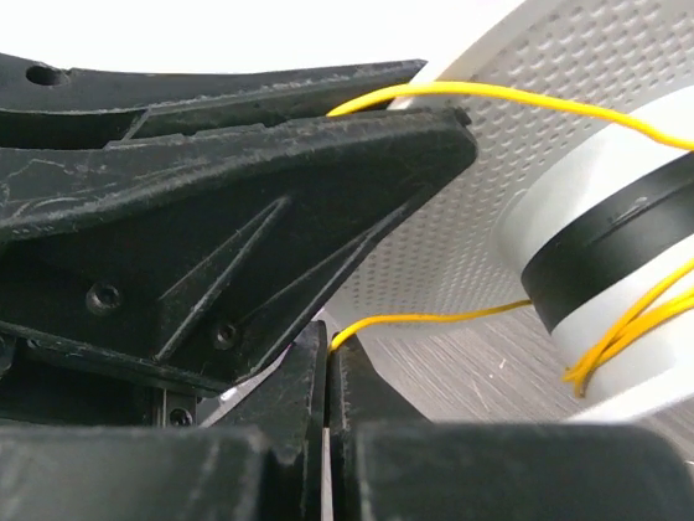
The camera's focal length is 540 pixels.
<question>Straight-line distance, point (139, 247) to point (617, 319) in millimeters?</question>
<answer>106 mm.</answer>
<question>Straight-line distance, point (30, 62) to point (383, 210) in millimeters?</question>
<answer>77 mm.</answer>
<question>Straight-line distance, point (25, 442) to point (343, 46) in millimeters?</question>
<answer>691 mm.</answer>
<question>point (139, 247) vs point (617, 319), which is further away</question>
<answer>Point (617, 319).</answer>
